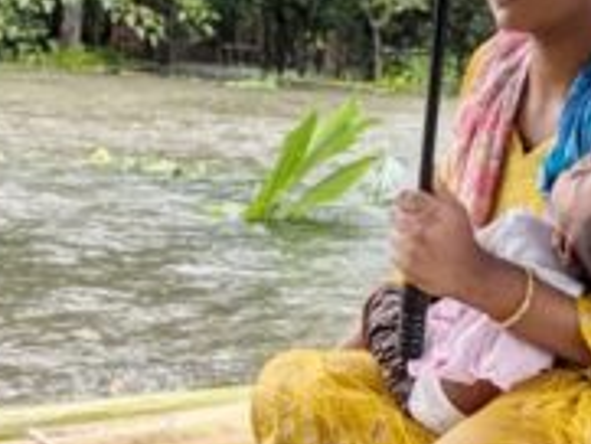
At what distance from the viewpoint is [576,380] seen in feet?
7.66

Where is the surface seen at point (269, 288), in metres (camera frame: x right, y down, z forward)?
(-0.10, 0.26, 6.07)

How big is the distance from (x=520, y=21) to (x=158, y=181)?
6.82 metres

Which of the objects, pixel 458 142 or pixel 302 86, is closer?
pixel 458 142

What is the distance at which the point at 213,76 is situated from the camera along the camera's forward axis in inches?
825

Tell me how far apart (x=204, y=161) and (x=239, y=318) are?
5.02 m

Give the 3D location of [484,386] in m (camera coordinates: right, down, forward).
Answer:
(0.31, 0.27, 2.49)

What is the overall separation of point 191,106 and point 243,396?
12256mm

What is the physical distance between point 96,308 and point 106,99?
33.2 ft

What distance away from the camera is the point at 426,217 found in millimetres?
2119

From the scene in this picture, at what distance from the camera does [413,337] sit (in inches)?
104

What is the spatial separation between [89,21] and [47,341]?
17.3m

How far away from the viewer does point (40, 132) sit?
38.1 feet

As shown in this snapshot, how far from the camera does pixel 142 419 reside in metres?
3.15

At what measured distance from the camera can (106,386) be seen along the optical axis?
14.6 feet

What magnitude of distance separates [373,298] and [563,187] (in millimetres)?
723

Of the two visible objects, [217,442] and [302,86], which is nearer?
[217,442]

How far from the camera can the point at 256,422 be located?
9.69 ft

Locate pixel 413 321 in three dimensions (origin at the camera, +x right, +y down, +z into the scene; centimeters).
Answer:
(20, 17, 264)

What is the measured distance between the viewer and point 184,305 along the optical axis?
5.67 meters
